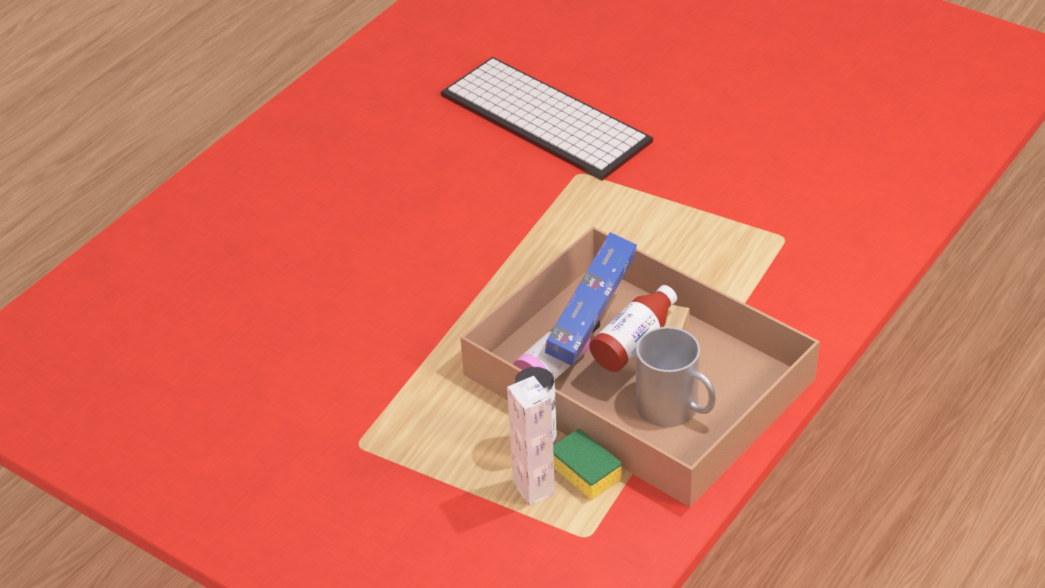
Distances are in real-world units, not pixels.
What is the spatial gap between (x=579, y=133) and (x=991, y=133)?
0.672 m

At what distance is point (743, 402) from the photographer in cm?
250.7

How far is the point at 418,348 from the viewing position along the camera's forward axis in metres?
2.615

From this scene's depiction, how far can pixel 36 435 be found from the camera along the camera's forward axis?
2.515 meters

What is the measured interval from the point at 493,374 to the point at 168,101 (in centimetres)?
202.9

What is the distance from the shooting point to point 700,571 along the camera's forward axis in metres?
3.201

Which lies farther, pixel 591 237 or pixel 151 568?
pixel 151 568

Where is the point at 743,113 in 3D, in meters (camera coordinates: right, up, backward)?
(0.369, 0.302, -2.994)

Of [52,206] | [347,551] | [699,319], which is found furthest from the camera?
[52,206]

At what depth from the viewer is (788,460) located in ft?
11.111

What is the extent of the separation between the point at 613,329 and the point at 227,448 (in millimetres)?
559

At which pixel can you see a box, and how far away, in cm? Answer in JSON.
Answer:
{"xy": [590, 298], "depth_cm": 251.4}

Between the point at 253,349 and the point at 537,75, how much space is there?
776mm

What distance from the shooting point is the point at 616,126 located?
2.952 metres

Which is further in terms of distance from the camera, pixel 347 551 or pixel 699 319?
pixel 699 319

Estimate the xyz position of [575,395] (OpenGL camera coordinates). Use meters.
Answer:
(0.075, -0.142, -2.529)

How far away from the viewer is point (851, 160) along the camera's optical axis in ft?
9.494

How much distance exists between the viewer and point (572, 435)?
95.73 inches
